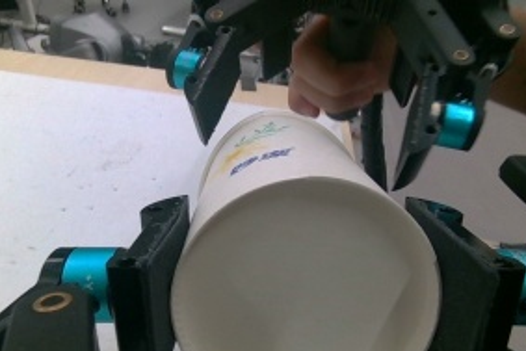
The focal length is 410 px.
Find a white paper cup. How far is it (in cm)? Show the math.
Position in the image: (307, 285)
Edge pixels: (189, 240), (437, 312)
Apparent span = √((437 − 189)² + (312 − 240)²) = 258 px
Actual span ≈ 5.2 cm
Distance from the camera = focal length × actual span / apparent span = 410 × 5.2 / 258 = 8.3 cm
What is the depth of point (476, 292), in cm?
7.5
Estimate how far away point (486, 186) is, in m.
1.276
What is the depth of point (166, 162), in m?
0.364
